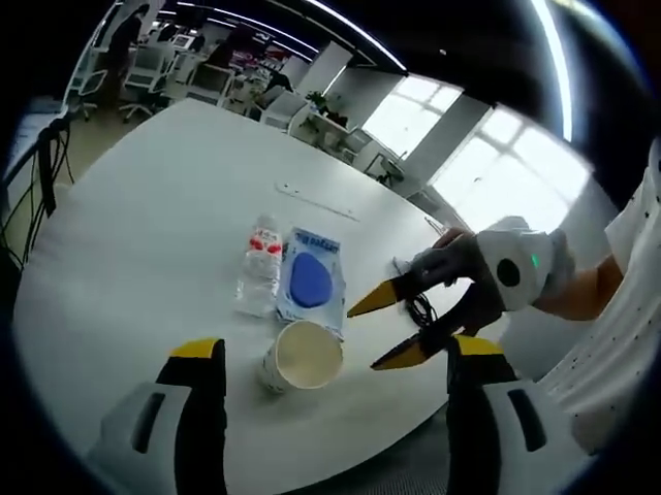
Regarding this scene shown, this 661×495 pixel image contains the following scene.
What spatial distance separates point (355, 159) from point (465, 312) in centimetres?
351.0

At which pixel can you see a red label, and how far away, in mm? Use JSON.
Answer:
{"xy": [265, 242], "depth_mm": 284}

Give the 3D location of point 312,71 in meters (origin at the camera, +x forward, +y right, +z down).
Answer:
(4.266, -0.628, -4.485)

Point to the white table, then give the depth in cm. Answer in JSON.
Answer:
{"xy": [154, 228], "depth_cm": 23.2}

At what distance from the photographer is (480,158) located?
2.266 meters

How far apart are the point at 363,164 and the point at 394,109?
165.0 centimetres

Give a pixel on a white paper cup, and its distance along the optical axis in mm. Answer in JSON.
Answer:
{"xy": [306, 357], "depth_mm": 199}

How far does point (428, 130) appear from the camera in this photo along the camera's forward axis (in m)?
3.027

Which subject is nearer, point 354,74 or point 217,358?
point 217,358

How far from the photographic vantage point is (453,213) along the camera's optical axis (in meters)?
2.484

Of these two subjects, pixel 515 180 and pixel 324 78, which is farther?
pixel 324 78

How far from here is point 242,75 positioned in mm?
2126

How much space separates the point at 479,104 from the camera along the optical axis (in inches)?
86.63

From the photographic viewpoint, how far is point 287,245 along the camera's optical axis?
0.379m

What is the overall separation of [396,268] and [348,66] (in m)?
7.175

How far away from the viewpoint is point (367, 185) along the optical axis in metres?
1.119

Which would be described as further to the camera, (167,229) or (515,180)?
(515,180)

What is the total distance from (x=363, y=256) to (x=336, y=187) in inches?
14.14

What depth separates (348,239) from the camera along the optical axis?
1.822 ft

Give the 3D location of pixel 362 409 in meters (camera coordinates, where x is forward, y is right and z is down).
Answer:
(0.234, 0.035, 0.226)

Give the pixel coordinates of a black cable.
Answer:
(418,309)
